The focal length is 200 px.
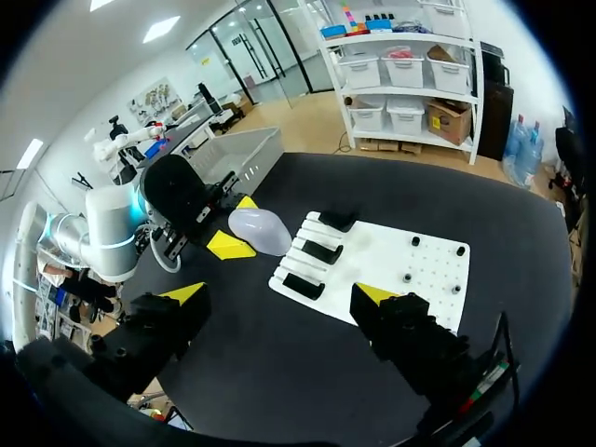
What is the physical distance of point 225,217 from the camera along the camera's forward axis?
215 mm

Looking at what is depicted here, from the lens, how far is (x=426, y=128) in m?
1.221

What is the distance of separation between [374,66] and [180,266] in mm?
1545

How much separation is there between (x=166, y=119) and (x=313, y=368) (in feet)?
15.731

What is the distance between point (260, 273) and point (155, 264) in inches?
13.91

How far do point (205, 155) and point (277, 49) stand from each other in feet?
11.140

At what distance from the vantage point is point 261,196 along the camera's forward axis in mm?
468

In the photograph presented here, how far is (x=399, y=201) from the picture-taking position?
0.311m

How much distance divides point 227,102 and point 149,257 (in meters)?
4.048

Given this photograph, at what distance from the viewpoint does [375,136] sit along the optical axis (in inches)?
57.81

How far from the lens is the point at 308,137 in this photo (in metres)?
2.113

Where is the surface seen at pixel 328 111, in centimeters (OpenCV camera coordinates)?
(57.8, -146.8, 241.0)

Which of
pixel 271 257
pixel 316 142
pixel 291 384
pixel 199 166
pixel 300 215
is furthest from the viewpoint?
pixel 316 142

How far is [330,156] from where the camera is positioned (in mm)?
468

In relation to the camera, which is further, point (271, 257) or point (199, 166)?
point (199, 166)

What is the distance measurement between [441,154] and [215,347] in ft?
6.209

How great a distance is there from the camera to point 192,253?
0.428 m

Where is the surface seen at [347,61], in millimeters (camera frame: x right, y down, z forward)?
(429, -1087, 1011)

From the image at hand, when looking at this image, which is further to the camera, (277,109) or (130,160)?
(277,109)

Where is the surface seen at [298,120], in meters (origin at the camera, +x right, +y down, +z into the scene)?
(0.167, -1.348, 2.518)

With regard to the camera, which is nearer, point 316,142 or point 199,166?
point 199,166

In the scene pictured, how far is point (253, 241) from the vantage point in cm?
15.7

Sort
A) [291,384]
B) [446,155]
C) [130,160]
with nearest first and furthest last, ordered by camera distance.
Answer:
[291,384] → [446,155] → [130,160]
